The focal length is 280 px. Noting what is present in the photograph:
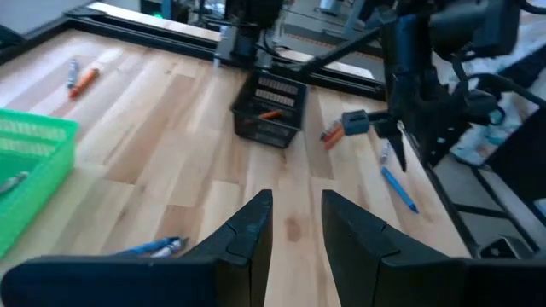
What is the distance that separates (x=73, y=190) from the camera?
12.02 inches

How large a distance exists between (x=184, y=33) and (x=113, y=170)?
0.443 metres

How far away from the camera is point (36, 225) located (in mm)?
268

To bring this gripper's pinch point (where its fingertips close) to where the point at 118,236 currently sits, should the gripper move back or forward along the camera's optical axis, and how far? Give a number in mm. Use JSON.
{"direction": "forward", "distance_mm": 170}

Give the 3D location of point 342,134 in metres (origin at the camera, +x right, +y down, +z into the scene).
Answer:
(0.126, -0.040, 0.516)

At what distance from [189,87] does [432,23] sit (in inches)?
15.73

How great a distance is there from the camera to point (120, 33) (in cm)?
58.5

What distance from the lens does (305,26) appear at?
3.656 meters

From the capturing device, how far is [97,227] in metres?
0.282

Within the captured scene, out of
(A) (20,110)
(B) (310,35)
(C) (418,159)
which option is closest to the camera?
(A) (20,110)

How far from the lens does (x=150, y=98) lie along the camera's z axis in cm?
46.3

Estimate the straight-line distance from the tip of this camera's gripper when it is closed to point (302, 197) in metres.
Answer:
0.275

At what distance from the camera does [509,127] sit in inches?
75.32

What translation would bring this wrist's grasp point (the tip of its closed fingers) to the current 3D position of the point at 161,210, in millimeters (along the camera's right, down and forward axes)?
(-139, 43, 204)

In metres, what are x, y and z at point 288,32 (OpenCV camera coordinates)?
(0.170, -1.493, 3.345)

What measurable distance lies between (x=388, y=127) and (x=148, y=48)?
0.520m

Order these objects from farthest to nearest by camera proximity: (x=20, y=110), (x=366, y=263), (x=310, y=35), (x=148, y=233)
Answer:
1. (x=310, y=35)
2. (x=20, y=110)
3. (x=148, y=233)
4. (x=366, y=263)

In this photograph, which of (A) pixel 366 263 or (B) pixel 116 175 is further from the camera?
(B) pixel 116 175

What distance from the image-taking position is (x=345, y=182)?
1.392 ft

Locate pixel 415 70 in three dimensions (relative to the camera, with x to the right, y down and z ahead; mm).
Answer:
(168, -102, 326)

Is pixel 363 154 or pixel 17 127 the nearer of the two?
pixel 17 127

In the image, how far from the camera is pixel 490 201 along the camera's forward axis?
1882 millimetres

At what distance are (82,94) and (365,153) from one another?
47.7 centimetres

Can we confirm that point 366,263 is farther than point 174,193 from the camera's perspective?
No

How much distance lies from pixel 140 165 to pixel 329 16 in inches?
177.74

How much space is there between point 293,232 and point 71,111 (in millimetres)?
360

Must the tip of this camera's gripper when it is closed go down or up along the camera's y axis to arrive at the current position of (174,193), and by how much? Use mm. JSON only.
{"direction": "down", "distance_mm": 26}
